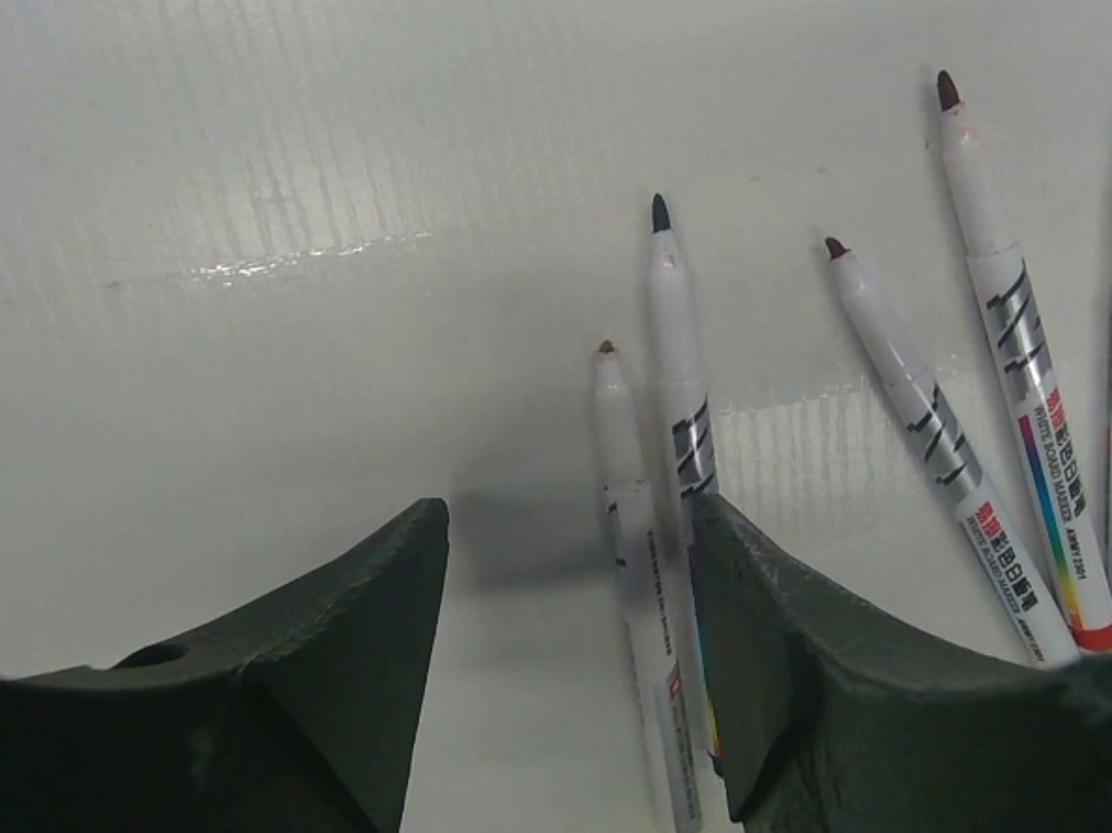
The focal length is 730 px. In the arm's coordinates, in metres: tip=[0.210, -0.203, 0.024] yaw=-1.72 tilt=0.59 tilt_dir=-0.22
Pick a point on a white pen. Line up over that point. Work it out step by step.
White pen: at (929, 422)
Where the gripper would land: (568, 495)
Offset right in the picture ≈ 0.075 m
Offset up in the picture ≈ 0.017 m
Picture right, in the arm's axes = (cos(yaw), sin(yaw)) = (cos(-1.72), sin(-1.72)) = (-0.149, -0.989)
Picture up, in the arm's axes = (-sin(yaw), cos(yaw)) = (0.989, -0.149)
Move = offset right * picture right + offset up * picture up = 0.075 * (-0.149, -0.989) + 0.017 * (0.989, -0.149) = (0.006, -0.077) m
Goal = tip + move = (0.210, -0.203) + (0.006, -0.077) = (0.216, -0.280) m
Length of the move = sqrt(0.006^2 + (-0.077)^2) = 0.077 m
Already lined up (within 0.02 m)? 0.077 >= 0.02, so no
